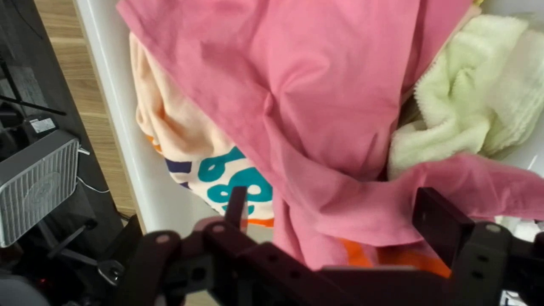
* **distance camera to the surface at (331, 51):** 17.7 centimetres.
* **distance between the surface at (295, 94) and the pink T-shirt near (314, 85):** 1.2 centimetres.
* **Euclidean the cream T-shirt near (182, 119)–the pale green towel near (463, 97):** 18.5 centimetres.
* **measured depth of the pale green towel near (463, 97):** 19.3 centimetres.
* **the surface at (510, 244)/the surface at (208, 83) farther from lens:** The surface at (208, 83).
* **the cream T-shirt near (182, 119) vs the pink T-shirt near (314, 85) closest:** The pink T-shirt.
